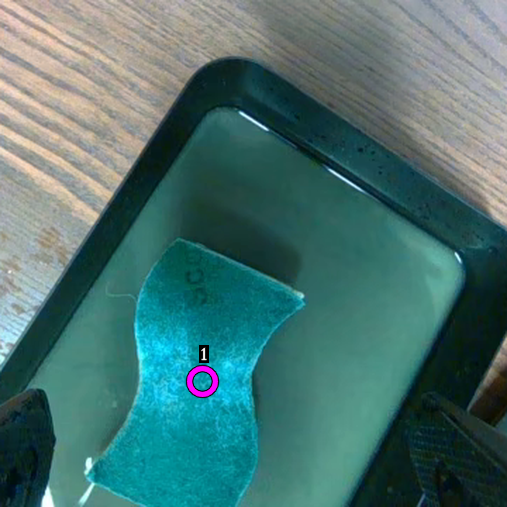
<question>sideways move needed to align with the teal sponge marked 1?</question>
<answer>13mm left</answer>
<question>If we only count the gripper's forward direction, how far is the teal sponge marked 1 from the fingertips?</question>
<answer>approximately 85mm</answer>
